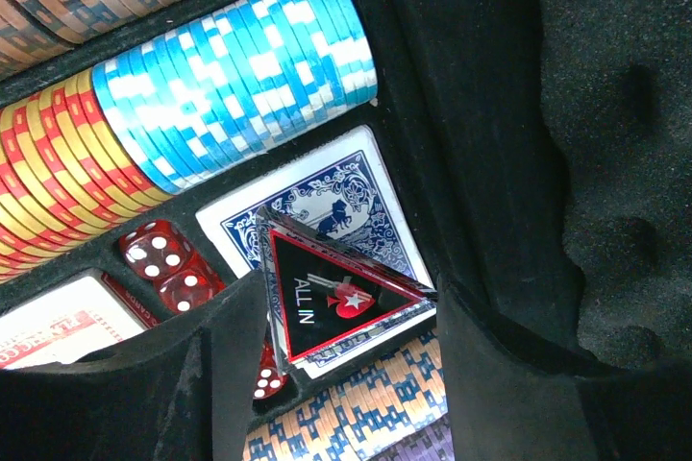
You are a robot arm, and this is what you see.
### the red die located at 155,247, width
approximately 0.8 in

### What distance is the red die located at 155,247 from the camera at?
approximately 5.4 in

